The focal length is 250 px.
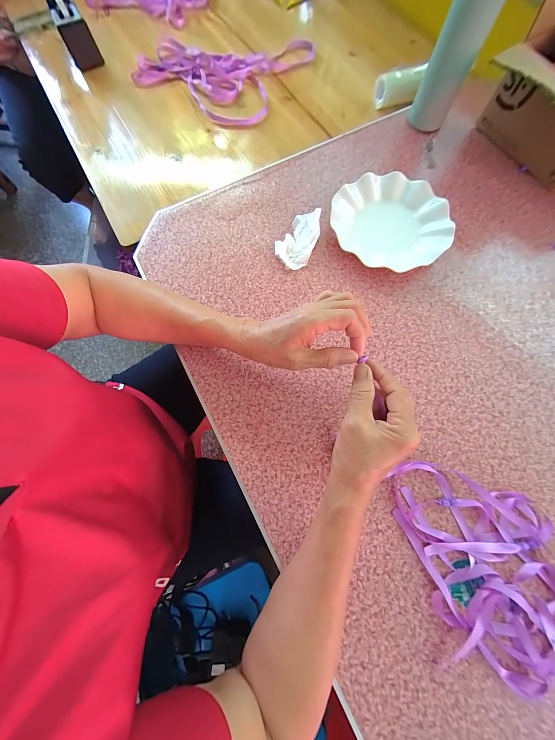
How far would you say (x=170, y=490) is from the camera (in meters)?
0.33

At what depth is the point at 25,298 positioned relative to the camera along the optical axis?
232mm

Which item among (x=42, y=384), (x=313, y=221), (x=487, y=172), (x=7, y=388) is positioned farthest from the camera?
(x=487, y=172)

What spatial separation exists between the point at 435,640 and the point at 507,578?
0.353 feet

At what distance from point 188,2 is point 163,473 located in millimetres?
1087

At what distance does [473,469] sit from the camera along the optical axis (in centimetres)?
31.7

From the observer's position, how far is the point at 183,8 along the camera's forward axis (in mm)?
624

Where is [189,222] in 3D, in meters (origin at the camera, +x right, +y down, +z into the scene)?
(-0.150, -0.251, 0.428)

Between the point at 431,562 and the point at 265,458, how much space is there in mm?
223

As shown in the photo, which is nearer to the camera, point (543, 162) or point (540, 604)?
point (540, 604)

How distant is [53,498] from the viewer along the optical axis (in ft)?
0.58

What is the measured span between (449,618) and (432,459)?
0.535 feet

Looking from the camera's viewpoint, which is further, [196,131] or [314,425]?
[196,131]

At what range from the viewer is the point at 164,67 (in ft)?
1.88

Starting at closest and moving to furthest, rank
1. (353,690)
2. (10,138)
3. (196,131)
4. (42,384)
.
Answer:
(42,384) < (353,690) < (196,131) < (10,138)

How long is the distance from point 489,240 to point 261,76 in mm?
597

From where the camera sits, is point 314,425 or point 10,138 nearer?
point 314,425

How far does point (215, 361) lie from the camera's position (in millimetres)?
359

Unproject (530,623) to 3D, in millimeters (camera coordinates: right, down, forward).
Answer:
(273, 273, 271)

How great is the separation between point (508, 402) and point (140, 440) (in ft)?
1.56

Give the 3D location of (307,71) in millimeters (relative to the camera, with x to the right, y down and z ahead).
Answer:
(67, -674, 567)

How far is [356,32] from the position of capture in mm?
672

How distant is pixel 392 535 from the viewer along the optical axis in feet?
0.98
